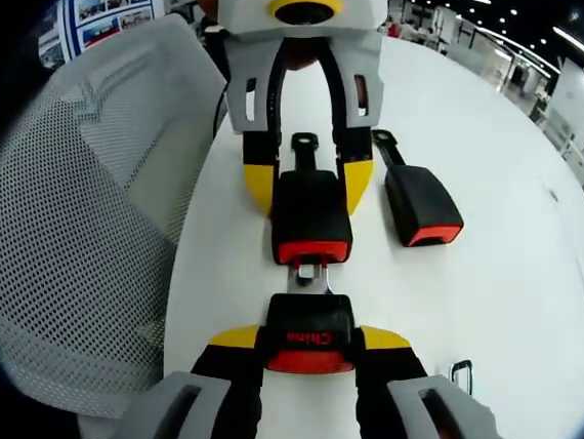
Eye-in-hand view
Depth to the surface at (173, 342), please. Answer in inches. 5.0
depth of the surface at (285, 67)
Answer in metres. 0.120
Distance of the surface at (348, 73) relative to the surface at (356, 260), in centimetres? 13.3
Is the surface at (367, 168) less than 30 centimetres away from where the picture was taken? Yes
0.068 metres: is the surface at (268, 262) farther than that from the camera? Yes
